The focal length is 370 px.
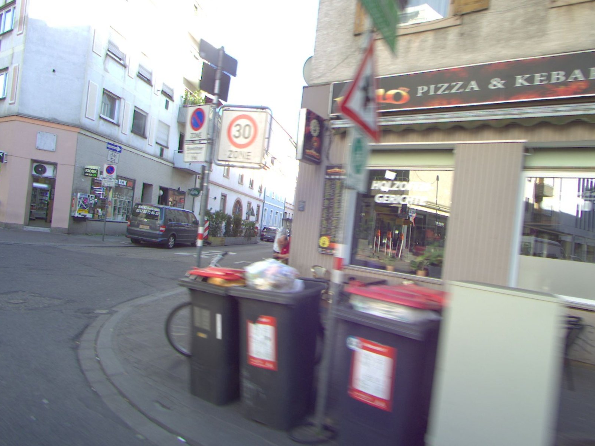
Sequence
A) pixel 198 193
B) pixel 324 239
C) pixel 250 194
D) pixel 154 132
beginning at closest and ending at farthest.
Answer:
pixel 324 239
pixel 154 132
pixel 198 193
pixel 250 194

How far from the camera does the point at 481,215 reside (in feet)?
18.5

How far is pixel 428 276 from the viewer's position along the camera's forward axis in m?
6.95

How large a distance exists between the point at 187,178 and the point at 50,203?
8252 mm

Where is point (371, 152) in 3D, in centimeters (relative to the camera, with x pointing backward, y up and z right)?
(-286, 53, 58)

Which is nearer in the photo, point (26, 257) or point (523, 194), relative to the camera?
point (523, 194)

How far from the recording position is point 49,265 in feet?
30.6

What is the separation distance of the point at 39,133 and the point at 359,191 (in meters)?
17.7

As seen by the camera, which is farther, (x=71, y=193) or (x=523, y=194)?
(x=71, y=193)

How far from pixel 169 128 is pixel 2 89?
320 inches

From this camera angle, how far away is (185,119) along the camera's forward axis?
6.26 m

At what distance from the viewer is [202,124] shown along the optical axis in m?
6.18

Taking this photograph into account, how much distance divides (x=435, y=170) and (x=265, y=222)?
41259 mm

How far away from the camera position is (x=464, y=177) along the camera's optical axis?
19.1 feet

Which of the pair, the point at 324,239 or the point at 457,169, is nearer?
the point at 457,169

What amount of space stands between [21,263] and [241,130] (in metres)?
7.02

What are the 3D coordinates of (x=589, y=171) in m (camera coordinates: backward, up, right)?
(-5.10, 0.72, 4.24)

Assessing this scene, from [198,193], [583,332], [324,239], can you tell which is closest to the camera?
[583,332]

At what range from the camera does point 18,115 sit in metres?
15.9

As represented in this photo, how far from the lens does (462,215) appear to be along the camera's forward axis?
19.0 ft

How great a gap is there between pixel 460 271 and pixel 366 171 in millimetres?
3715

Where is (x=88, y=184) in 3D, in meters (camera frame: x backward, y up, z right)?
(-17.47, 1.67, -9.54)

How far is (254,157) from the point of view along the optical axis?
5.83 meters
